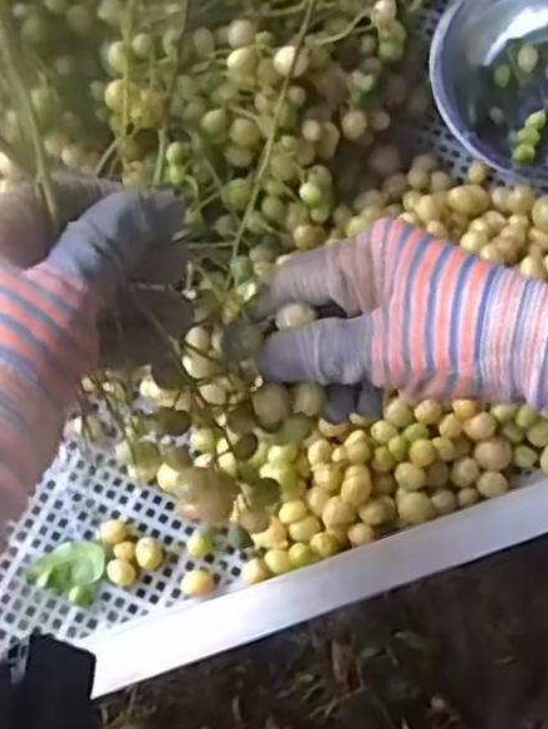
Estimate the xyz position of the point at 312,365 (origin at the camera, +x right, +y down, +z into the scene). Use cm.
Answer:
(1.5, 0.1, 34.7)

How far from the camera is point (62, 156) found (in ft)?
1.52

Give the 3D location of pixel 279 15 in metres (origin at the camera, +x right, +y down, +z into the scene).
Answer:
(0.004, -0.185, 0.491)

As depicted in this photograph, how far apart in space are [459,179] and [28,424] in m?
0.35

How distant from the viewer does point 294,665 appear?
70.1 centimetres

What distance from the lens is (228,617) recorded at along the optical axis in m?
0.42

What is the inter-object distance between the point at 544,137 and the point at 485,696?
1.447 feet

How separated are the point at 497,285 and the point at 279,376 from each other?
9.3cm

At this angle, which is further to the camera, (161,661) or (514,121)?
(514,121)

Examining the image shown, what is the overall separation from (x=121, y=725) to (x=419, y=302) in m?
0.52

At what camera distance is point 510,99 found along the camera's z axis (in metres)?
0.56

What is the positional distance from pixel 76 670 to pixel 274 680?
426 mm

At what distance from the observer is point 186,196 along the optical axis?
486 millimetres

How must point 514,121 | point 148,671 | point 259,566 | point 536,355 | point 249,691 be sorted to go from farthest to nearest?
point 249,691, point 514,121, point 259,566, point 148,671, point 536,355

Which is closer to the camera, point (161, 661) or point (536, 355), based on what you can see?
point (536, 355)

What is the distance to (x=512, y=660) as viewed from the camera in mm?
694

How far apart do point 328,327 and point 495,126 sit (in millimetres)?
261

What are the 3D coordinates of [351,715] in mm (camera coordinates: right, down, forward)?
(62, 284, 675)

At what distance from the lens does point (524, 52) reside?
0.56 m

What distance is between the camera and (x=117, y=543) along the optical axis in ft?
1.50

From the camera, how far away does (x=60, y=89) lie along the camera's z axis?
0.47 metres

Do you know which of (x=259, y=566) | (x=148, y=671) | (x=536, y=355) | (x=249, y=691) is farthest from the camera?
(x=249, y=691)
